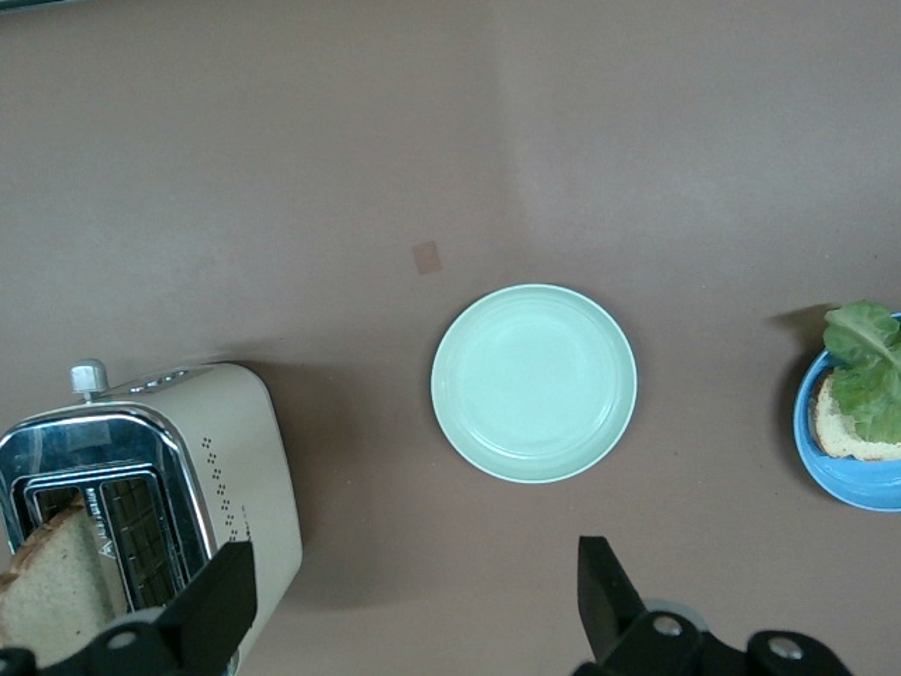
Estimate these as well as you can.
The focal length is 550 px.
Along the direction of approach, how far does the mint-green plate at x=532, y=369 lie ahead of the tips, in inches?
15 in
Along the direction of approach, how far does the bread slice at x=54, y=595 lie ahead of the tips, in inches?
8 in
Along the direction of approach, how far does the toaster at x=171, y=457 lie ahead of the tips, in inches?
9 in
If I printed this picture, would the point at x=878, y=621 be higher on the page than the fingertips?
no
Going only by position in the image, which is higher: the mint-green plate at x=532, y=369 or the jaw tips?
the mint-green plate at x=532, y=369
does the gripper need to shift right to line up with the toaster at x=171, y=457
no
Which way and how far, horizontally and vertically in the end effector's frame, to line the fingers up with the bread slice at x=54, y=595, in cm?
left by 28 cm, down by 14 cm
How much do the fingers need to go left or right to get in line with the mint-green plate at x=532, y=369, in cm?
right by 9 cm
